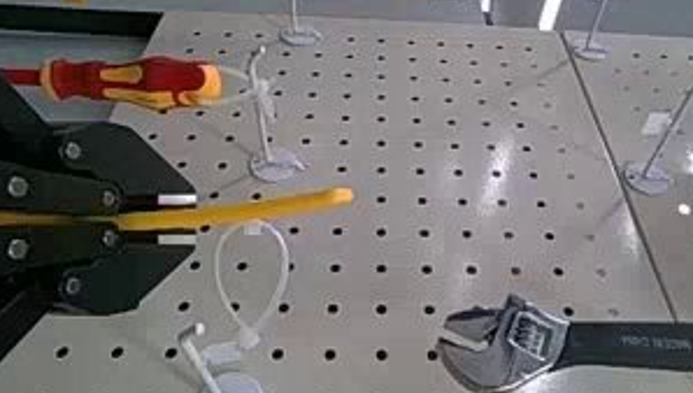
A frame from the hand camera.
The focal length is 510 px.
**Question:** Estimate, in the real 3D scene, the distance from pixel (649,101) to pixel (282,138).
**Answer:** 0.327 metres.

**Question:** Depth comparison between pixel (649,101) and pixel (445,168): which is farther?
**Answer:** Pixel (649,101).

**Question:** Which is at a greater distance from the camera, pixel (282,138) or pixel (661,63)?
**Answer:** Pixel (661,63).

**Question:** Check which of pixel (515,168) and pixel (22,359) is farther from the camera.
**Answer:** Pixel (515,168).

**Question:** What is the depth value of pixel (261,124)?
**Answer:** 0.344 metres.

